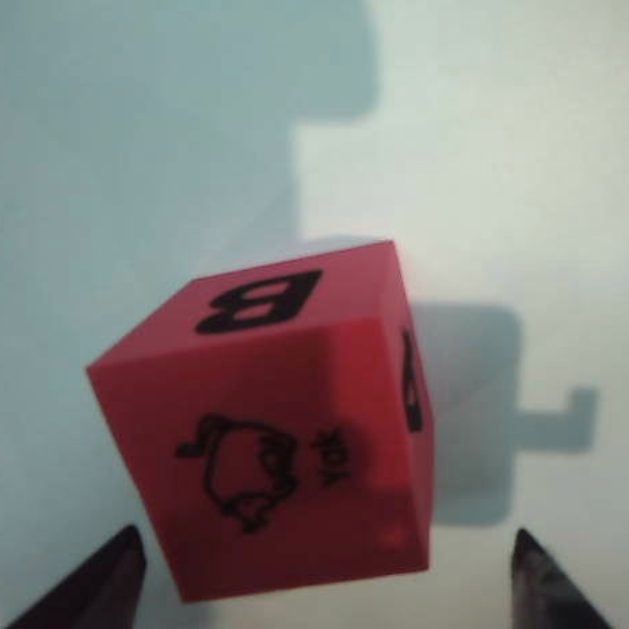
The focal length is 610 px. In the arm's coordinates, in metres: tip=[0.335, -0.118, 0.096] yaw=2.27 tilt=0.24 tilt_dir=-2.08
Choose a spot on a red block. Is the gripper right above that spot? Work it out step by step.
Red block: at (266, 406)
Where the gripper would land: (335, 511)
Offset right in the image ≈ -0.011 m
Offset up in the image ≈ 0.020 m
Image right, in the arm's axes = (cos(yaw), sin(yaw)) = (cos(2.27), sin(2.27)) = (-0.644, 0.765)
Image up, in the arm's axes = (-sin(yaw), cos(yaw)) = (-0.765, -0.644)
Move = offset right × image right + offset up × image up = -0.011 × (-0.644, 0.765) + 0.020 × (-0.765, -0.644) = (-0.008, -0.021) m
Target = tip + move = (0.335, -0.118) + (-0.008, -0.021) = (0.327, -0.139) m
Distance to move = √((-0.008)² + (-0.021)²) = 0.022 m
Lined up (within 0.02 m)? 0.022 ≥ 0.02, so no
